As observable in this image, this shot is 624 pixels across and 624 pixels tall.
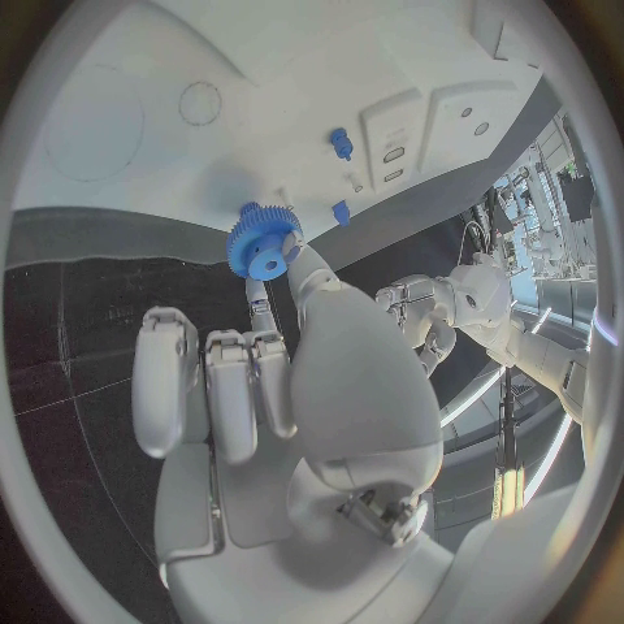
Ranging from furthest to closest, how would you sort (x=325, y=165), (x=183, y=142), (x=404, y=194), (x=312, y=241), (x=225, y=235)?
(x=312, y=241) → (x=404, y=194) → (x=225, y=235) → (x=325, y=165) → (x=183, y=142)

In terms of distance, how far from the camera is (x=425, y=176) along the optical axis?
0.20 m

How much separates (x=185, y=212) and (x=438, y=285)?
0.31m

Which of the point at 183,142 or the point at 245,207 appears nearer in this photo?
the point at 183,142

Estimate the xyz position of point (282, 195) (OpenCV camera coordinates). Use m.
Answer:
(-0.024, -0.095, 0.163)

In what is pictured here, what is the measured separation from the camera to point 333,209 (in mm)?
225

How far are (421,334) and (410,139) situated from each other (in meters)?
0.20

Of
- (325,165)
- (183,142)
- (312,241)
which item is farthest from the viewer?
(312,241)

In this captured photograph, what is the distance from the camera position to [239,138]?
3.57 inches

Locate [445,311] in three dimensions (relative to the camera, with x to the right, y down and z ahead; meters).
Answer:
(0.197, 0.000, 0.202)

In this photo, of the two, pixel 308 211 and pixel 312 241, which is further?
pixel 312 241

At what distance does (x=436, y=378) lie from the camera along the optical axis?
3.478 feet

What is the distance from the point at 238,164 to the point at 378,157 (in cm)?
13.2

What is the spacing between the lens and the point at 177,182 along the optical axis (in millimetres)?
96

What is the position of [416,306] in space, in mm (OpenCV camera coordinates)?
(151, -6, 212)

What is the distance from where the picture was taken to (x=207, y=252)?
8.30 inches

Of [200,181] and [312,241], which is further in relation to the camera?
[312,241]

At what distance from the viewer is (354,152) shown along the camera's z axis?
138 mm

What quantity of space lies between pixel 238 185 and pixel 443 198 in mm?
416

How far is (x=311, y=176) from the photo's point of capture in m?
0.15

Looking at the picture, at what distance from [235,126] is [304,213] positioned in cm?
14.6

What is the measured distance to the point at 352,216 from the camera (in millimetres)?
276
